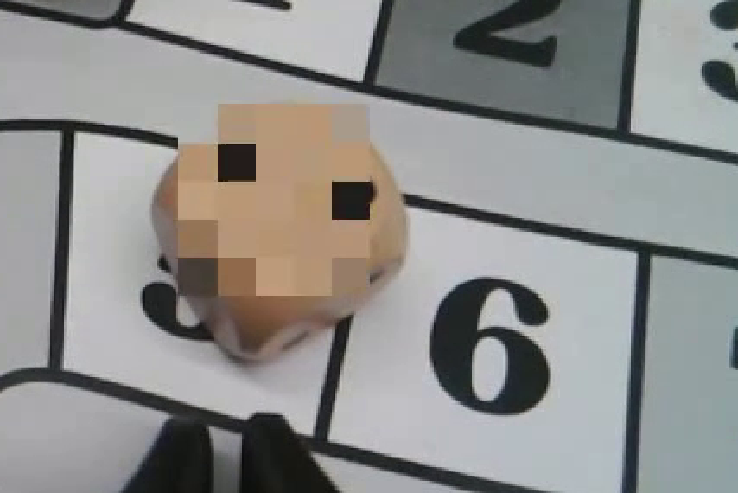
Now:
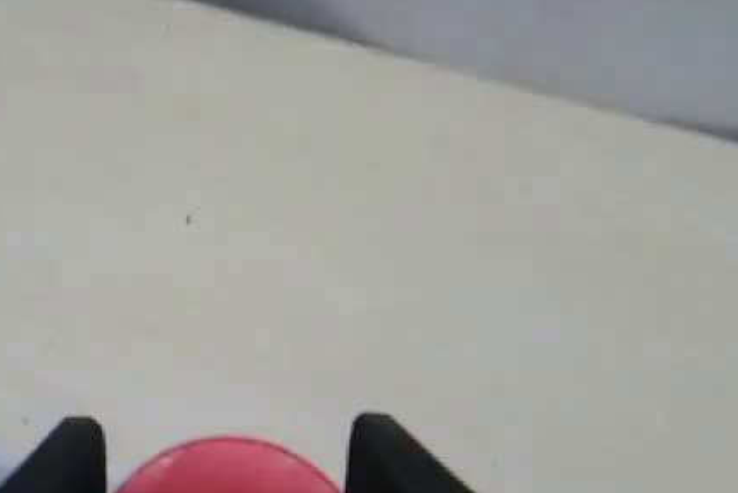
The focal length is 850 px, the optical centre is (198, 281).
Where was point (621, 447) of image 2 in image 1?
out of view
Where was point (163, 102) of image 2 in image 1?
out of view
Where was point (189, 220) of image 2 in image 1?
out of view
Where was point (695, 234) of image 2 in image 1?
out of view
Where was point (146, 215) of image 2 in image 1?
out of view
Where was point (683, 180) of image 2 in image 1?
out of view
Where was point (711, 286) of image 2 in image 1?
out of view
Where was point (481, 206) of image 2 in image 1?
out of view
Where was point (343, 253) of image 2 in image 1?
out of view
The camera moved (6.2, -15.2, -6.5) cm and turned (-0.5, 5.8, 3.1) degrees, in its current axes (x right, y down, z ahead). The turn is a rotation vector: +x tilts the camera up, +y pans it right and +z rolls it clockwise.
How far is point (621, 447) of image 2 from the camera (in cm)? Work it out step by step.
Match in image 1: out of view, so can't triangulate
Estimated depth ≈ 26.3 cm
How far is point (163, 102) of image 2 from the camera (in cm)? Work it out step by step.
Match in image 1: out of view, so can't triangulate
Estimated depth ≈ 29.8 cm
